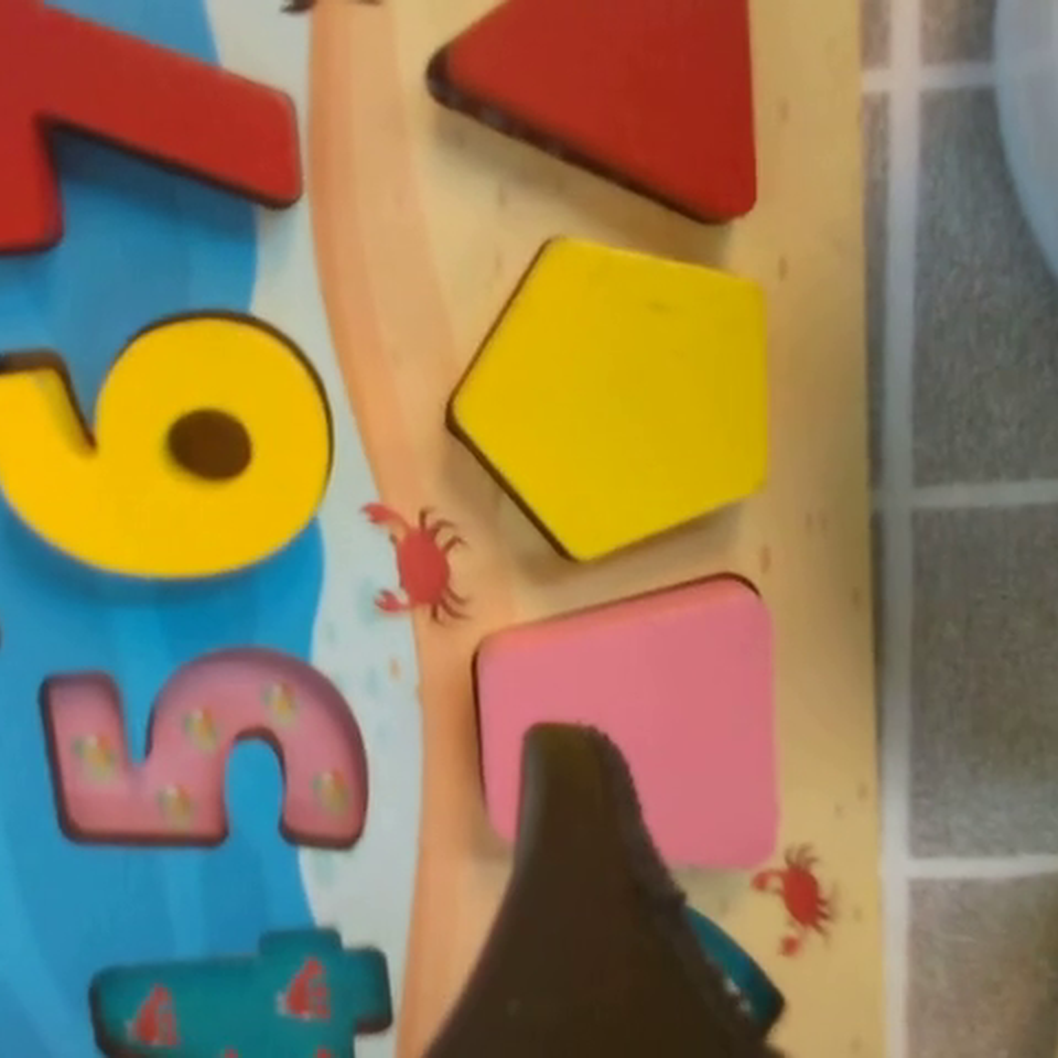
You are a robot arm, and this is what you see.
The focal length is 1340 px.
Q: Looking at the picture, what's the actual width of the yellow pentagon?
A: About 34 mm.
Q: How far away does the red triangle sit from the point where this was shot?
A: About 141 mm.
